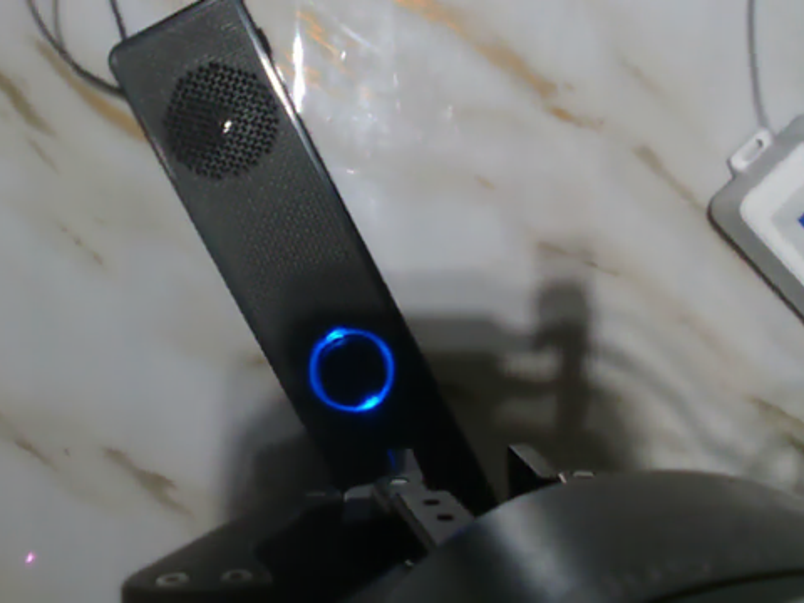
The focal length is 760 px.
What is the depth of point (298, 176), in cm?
30.8
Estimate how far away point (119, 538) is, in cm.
38.5
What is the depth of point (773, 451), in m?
0.386
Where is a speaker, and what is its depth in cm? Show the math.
Pixel: (195, 67)
Opposite edges: (240, 307), (364, 245)
Size in the image = sqrt((364 - 240)^2 + (307 - 245)^2) = 139 px
True size: about 5.8 cm
Depth = focal length * true size / size in the image = 760 * 5.8 / 139 = 31.7 cm
